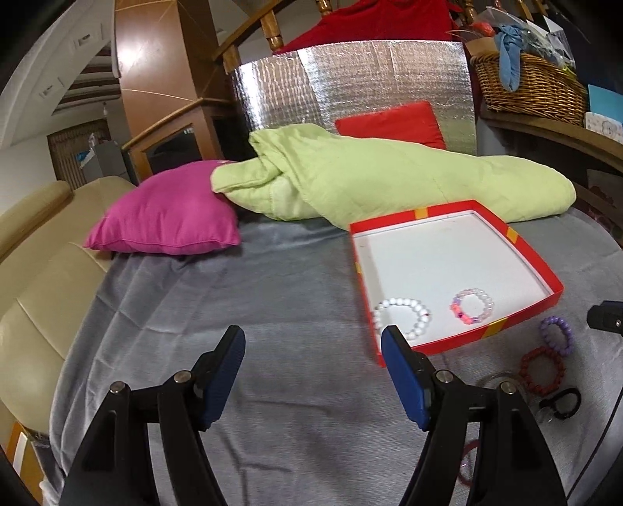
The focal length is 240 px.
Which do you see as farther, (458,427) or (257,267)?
(257,267)

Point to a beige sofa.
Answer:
(35, 273)

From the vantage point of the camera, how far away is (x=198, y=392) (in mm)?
70

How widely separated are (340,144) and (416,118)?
576mm

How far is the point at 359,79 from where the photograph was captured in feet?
2.376

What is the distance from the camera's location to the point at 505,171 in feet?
1.167

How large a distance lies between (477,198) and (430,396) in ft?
1.494

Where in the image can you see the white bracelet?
[401, 301]

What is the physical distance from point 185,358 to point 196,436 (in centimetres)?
28.5

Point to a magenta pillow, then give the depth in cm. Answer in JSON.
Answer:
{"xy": [168, 222], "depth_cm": 44.0}

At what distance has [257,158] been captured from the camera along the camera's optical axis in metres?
0.480

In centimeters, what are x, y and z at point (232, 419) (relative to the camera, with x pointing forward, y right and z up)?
(20.2, -8.2, -15.7)

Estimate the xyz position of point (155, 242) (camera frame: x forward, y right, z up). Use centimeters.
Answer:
(43.7, -33.6, 5.3)

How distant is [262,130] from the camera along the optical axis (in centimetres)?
45.8

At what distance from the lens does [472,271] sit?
0.280 meters

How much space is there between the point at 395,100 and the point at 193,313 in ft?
3.306

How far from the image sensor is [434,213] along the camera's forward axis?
1.304ft

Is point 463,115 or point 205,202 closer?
point 205,202

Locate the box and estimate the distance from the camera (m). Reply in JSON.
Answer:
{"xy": [462, 339], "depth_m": 0.203}

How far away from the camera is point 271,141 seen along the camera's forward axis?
0.449 m

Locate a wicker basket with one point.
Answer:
(534, 84)

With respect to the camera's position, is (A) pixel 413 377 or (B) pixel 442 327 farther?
(B) pixel 442 327
